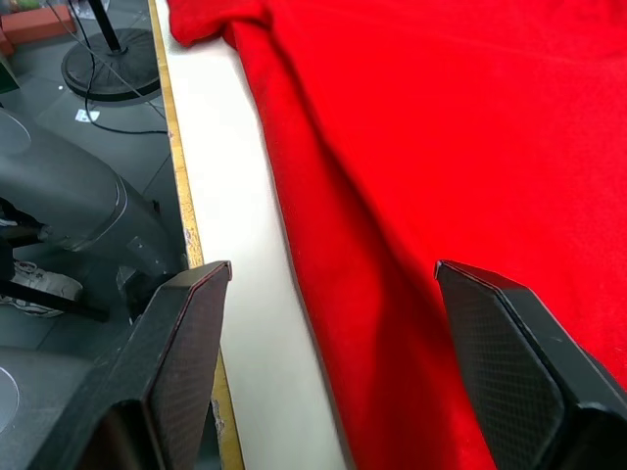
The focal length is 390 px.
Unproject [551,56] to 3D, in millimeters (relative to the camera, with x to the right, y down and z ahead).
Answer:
(131, -97, 208)

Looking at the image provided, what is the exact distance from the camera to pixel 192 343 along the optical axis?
2.83 inches

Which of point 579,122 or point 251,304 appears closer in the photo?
point 251,304

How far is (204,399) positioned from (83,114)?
1291 millimetres

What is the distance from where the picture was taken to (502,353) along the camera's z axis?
0.07 metres

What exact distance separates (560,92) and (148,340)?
21.8cm

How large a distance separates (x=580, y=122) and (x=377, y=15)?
12.6cm

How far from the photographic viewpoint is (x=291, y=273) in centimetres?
14.3

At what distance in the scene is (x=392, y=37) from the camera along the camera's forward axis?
213 millimetres

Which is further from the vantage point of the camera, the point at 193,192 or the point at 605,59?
the point at 605,59

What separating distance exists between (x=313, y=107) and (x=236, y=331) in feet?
0.35

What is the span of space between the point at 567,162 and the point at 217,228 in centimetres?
15.3

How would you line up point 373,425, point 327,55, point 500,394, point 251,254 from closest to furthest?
point 500,394 → point 373,425 → point 251,254 → point 327,55

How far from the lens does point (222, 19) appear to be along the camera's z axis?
219mm

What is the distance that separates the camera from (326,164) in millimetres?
164

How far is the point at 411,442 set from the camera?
0.11 metres

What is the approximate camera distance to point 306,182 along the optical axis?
0.524 feet

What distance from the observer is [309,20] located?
21.8 cm

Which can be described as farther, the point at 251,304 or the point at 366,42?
the point at 366,42

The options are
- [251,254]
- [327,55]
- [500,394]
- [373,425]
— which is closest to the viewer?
[500,394]

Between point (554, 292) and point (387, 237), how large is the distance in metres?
0.06

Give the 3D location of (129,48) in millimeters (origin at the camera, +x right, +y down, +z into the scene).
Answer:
(-579, -580, 1201)

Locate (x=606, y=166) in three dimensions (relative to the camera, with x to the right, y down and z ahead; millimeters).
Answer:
(126, -28, 162)
